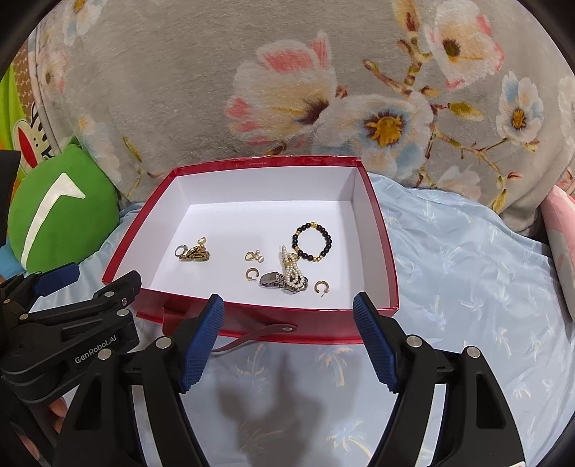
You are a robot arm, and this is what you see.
**Question:** Is the spot at pixel [386, 114] farther from the camera than the spot at pixel [118, 212]? Return a boolean.
**Answer:** False

**Question:** How much distance separates the camera from the spot at pixel [471, 328]?
**Answer:** Approximately 21.5 cm.

**Question:** How far off is the spot at pixel [238, 403] from the spot at pixel [386, 114]?
**Answer:** Approximately 43.6 cm.

**Question:** What's the depth to the spot at pixel [238, 403]?
**Answer:** Approximately 18.3 cm.

